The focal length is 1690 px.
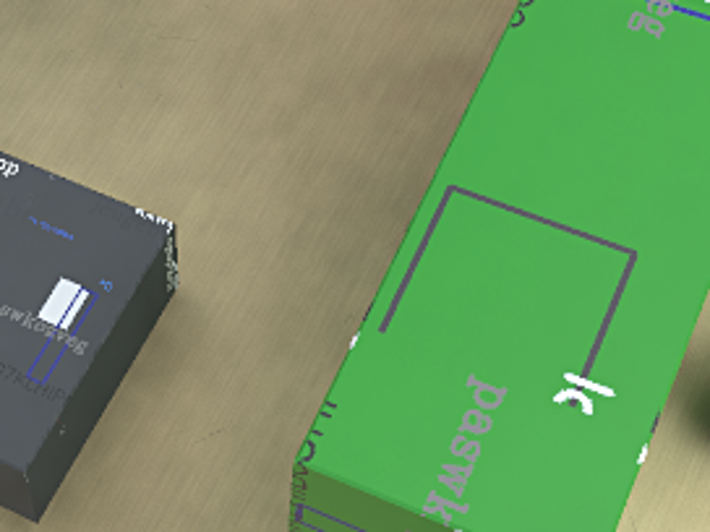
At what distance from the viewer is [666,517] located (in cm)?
51.5

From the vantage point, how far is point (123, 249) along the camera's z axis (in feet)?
1.66

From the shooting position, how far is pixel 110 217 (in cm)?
51.1

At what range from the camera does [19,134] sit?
1.878 feet
